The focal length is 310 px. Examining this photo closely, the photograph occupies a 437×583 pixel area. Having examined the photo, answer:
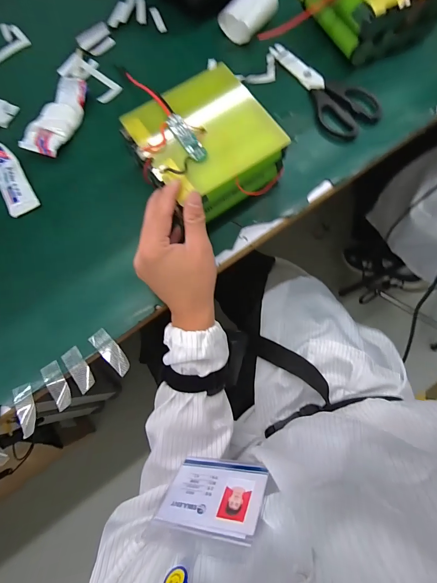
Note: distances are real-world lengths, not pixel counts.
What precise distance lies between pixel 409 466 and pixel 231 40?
57.6 cm

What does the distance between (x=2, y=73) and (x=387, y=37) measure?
2.294 feet

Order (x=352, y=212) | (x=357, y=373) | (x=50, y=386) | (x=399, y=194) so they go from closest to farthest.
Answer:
(x=50, y=386) < (x=357, y=373) < (x=399, y=194) < (x=352, y=212)

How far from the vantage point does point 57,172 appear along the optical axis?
42.1cm

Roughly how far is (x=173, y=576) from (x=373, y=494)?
0.150 meters

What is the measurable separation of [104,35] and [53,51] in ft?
1.331

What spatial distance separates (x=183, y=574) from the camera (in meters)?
0.215

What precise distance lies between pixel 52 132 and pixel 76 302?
0.250 meters

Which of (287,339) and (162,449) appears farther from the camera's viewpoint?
(287,339)

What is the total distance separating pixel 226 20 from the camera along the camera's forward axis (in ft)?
1.529

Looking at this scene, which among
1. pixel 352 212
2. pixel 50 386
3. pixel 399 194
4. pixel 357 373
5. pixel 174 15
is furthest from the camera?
pixel 352 212

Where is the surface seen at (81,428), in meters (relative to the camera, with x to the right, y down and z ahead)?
(-0.415, 0.412, 0.930)

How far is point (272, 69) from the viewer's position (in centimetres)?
45.2

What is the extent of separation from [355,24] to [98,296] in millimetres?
539

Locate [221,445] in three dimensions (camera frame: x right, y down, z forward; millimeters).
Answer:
(4, 167, 336)

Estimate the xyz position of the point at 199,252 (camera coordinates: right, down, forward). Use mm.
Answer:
(-19, -39, 310)

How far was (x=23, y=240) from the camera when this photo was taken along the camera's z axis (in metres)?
0.426

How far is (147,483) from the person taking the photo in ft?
1.086

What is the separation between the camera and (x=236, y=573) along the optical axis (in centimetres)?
21.1

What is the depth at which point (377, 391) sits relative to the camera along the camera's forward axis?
17.18 inches

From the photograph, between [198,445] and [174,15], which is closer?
[198,445]

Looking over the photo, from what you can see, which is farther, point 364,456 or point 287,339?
point 287,339

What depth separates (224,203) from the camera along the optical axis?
378 mm
